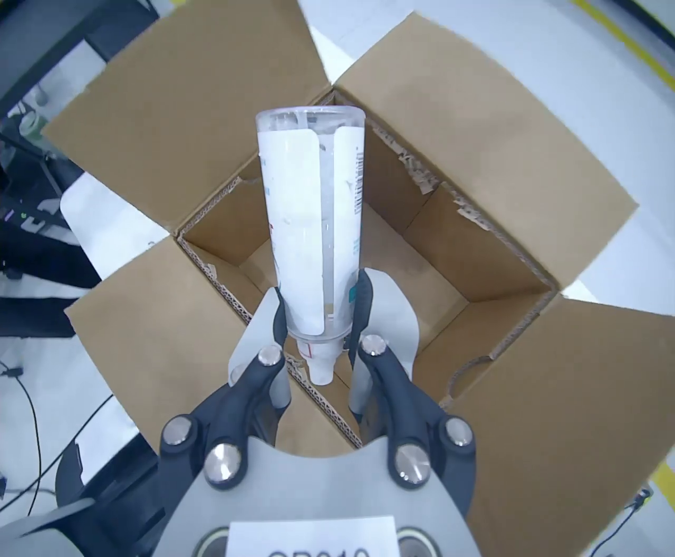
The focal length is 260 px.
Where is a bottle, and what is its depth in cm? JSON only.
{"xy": [310, 221], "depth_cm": 9.1}
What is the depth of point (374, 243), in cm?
39.9
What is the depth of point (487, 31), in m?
1.235
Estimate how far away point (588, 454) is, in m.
0.123
